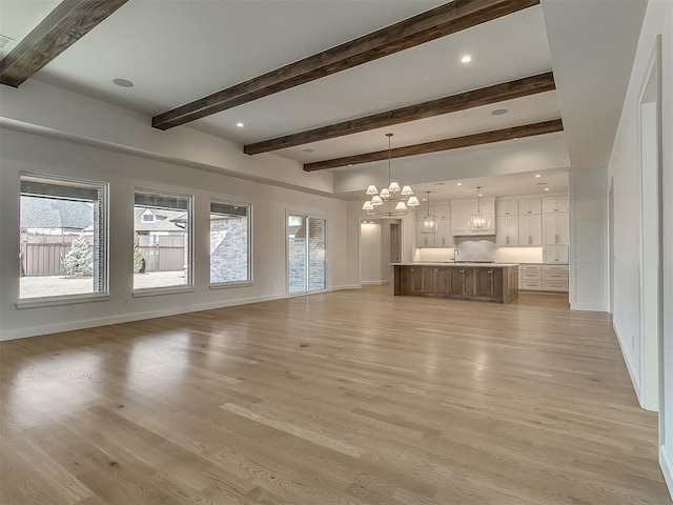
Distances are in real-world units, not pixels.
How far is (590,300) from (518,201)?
448 cm

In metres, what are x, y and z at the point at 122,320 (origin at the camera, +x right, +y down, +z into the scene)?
(-3.54, 1.12, 6.15)

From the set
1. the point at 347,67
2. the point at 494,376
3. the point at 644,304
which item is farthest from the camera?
the point at 347,67

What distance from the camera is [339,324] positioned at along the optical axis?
19.4 feet

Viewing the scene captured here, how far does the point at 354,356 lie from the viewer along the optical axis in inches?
160

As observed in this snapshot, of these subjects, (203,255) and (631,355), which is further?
(203,255)

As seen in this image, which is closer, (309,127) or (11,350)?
(11,350)

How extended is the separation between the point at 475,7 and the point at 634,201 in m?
2.11

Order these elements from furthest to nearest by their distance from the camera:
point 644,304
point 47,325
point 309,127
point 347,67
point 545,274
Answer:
point 545,274
point 309,127
point 47,325
point 347,67
point 644,304

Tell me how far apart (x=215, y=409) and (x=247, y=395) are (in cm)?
33

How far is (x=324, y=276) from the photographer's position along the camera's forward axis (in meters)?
10.9

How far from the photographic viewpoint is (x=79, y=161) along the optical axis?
223 inches

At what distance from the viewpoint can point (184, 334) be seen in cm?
522

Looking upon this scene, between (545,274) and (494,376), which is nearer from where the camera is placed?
(494,376)

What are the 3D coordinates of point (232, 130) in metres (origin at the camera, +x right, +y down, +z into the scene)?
(-1.90, -2.23, 6.84)

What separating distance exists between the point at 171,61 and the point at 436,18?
9.70 ft

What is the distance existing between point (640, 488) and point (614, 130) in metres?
4.57

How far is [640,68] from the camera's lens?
2748 mm

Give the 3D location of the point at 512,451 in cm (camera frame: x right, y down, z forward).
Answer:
(100, 113, 210)

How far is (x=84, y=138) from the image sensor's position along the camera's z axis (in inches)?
211

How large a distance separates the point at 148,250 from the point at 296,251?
13.0ft

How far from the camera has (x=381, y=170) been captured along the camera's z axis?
9391mm

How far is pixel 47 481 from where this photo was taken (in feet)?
6.08
